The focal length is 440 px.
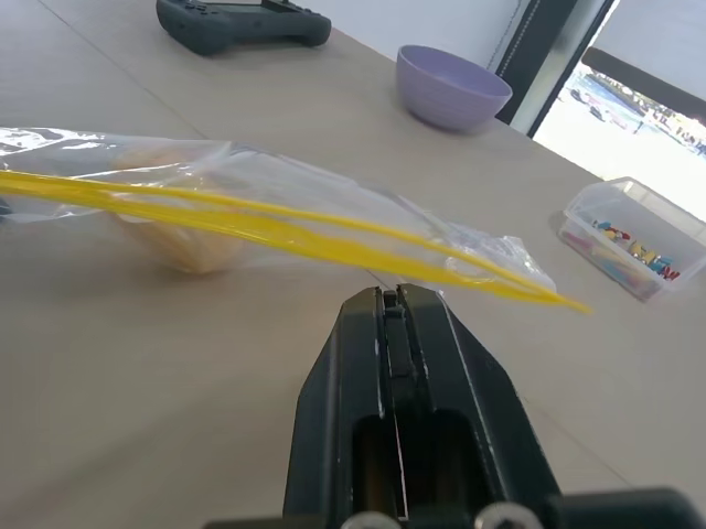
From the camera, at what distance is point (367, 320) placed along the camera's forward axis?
7.6 centimetres

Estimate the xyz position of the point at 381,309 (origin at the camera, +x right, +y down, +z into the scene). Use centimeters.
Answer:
(0.6, 0.8, 8.1)

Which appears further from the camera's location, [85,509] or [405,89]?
[405,89]

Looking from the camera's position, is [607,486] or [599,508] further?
[607,486]

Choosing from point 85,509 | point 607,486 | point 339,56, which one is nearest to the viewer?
point 85,509

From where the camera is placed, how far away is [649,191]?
38.5cm

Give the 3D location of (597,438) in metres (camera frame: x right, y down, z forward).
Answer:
(0.113, 0.079, 0.195)

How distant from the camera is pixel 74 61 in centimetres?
31.9

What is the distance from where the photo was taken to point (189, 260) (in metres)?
0.189

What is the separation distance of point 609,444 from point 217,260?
0.195 m

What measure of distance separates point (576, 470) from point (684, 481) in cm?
5.9

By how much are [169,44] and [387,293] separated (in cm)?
41.0

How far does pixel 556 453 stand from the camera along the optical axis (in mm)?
182

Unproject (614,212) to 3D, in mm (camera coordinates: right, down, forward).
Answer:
(237, -47, 382)

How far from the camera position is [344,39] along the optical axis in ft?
2.068

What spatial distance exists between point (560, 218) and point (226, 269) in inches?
12.14

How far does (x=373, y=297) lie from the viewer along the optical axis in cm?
8.6

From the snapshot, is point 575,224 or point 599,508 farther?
point 575,224

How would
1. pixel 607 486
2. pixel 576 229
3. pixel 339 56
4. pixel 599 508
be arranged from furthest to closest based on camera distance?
1. pixel 339 56
2. pixel 576 229
3. pixel 607 486
4. pixel 599 508

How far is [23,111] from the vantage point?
10.00 inches

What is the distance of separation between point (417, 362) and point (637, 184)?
0.427 meters

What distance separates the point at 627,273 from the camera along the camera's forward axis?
1.046 ft
